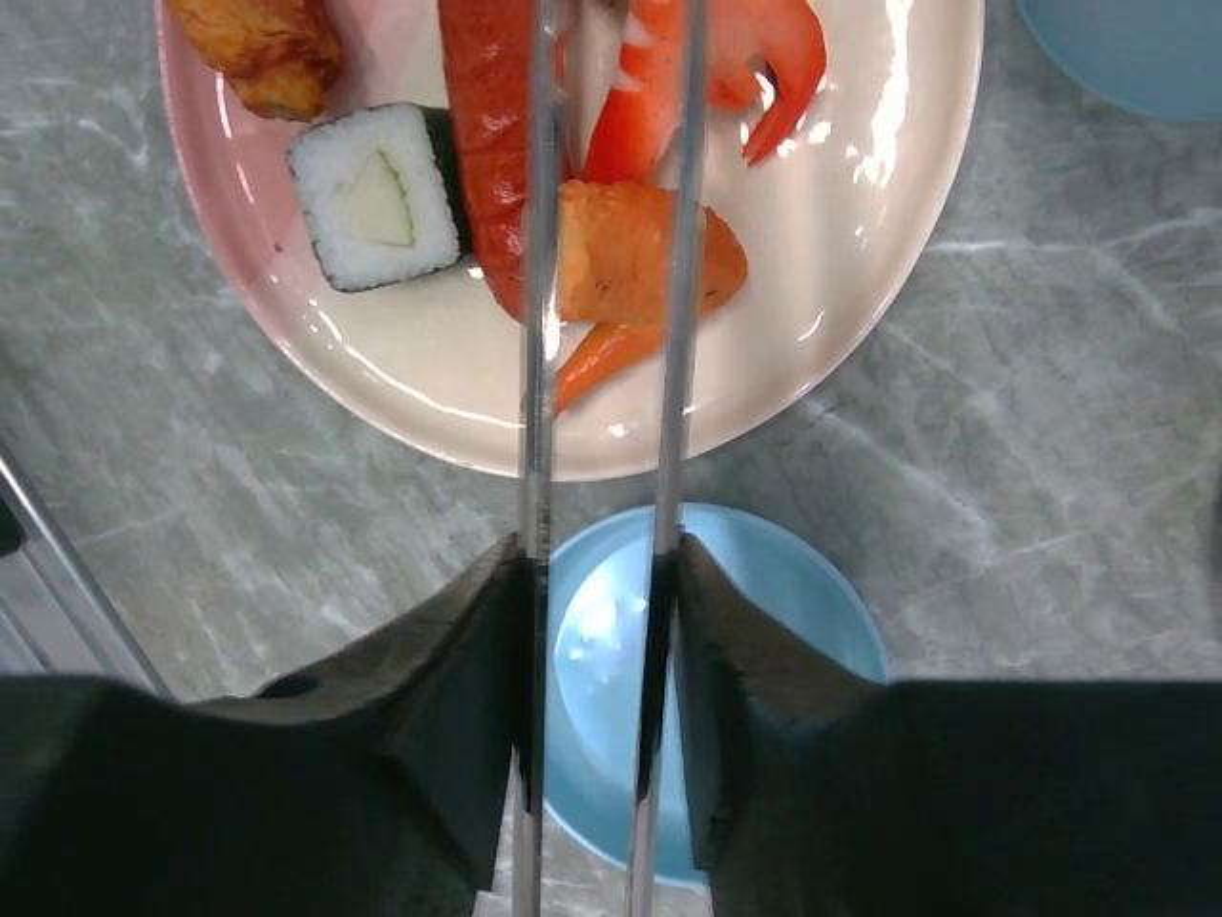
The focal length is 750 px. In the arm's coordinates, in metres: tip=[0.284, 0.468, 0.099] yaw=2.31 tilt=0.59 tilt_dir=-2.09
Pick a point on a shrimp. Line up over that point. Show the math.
Shrimp: at (774, 37)
Where the gripper would land: (656, 447)
Offset right in the image ≈ 0.027 m
Offset up in the image ≈ 0.101 m
Image right, in the arm's axes = (cos(yaw), sin(yaw)) = (cos(2.31), sin(2.31)) = (-0.674, 0.739)
Image up, in the arm's axes = (-sin(yaw), cos(yaw)) = (-0.739, -0.674)
Move = offset right × image right + offset up × image up = 0.027 × (-0.674, 0.739) + 0.101 × (-0.739, -0.674) = (-0.093, -0.048) m
Goal = tip + move = (0.284, 0.468) + (-0.093, -0.048) = (0.191, 0.420) m
Distance to move = √((-0.093)² + (-0.048)²) = 0.105 m
Already lined up (within 0.02 m)? 0.105 ≥ 0.02, so no
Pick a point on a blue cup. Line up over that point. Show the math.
Blue cup: at (1148, 56)
Where the gripper would land: (656, 447)
Offset right in the image ≈ 0.108 m
Offset up in the image ≈ 0.096 m
Image right, in the arm's axes = (cos(yaw), sin(yaw)) = (cos(2.31), sin(2.31)) = (-0.674, 0.739)
Image up, in the arm's axes = (-sin(yaw), cos(yaw)) = (-0.739, -0.674)
Move = offset right × image right + offset up × image up = 0.108 × (-0.674, 0.739) + 0.096 × (-0.739, -0.674) = (-0.144, 0.015) m
Goal = tip + move = (0.284, 0.468) + (-0.144, 0.015) = (0.140, 0.483) m
Distance to move = √((-0.144)² + 0.015²) = 0.145 m
Already lined up (within 0.02 m)? 0.145 ≥ 0.02, so no
